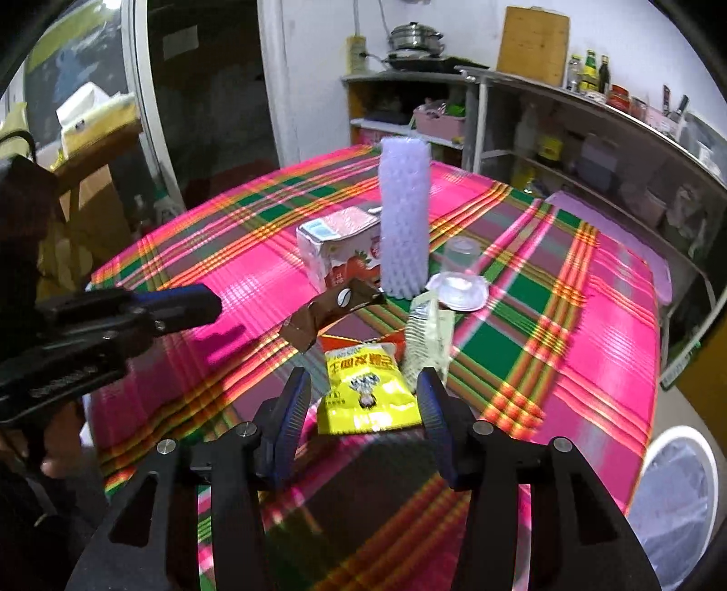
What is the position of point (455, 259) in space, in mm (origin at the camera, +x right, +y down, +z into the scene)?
(65, -32, 185)

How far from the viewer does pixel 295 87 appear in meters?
0.967

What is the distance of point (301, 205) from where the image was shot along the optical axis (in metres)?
0.328

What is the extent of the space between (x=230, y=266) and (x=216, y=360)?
0.361 feet

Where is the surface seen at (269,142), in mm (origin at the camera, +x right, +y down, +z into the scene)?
(-968, -1709, 2451)

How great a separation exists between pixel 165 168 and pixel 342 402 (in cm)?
132.7

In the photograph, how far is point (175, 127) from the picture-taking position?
6.311ft

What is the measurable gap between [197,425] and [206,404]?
1.6cm

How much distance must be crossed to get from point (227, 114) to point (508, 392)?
3256mm

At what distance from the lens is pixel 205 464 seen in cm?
6.2

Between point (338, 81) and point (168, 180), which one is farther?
point (338, 81)

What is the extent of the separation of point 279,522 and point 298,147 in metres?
1.419

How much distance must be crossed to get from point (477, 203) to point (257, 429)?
34.1cm

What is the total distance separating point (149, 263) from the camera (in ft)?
0.888

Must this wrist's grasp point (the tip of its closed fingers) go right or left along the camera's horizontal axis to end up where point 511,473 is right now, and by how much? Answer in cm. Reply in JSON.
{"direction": "right", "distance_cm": 3.7}

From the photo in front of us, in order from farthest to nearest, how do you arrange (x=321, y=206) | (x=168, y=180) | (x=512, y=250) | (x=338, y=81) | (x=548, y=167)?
1. (x=338, y=81)
2. (x=168, y=180)
3. (x=548, y=167)
4. (x=321, y=206)
5. (x=512, y=250)

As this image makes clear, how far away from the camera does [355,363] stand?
13.7cm

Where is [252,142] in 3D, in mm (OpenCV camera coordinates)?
(-1179, -1762, 2476)

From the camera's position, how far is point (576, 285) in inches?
8.08

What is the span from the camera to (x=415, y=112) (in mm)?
891

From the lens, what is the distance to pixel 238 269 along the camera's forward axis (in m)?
0.245

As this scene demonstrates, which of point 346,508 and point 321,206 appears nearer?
point 346,508

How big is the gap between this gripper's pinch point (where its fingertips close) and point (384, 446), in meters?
0.038

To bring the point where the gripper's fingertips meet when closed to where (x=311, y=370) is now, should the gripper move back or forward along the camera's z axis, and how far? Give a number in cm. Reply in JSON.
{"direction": "forward", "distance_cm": 3.8}

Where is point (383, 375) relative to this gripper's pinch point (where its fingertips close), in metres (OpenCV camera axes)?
(0.010, -0.002, 0.004)

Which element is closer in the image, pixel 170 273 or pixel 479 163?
pixel 170 273

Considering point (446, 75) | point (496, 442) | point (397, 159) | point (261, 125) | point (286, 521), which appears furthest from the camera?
point (261, 125)
